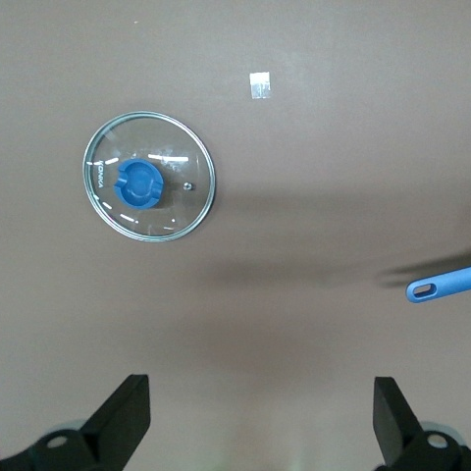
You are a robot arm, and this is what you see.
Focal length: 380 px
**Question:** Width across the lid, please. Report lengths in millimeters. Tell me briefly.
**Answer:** Approximately 170 mm.

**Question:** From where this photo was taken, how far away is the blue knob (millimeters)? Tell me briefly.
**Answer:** 456 mm.

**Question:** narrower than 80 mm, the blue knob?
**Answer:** yes

